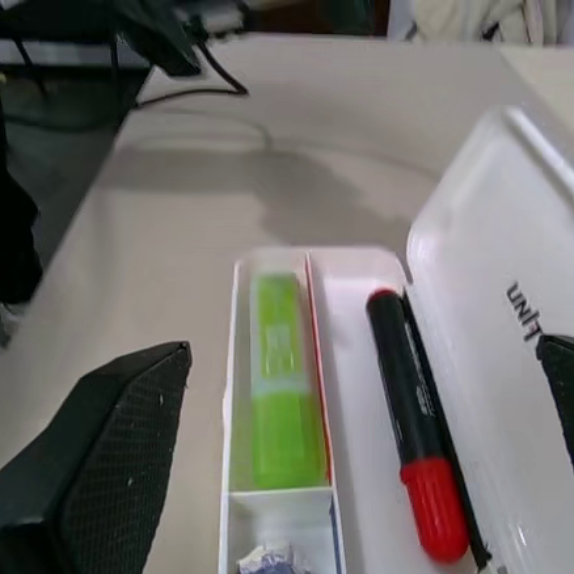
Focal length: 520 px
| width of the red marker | 16 millimeters. |
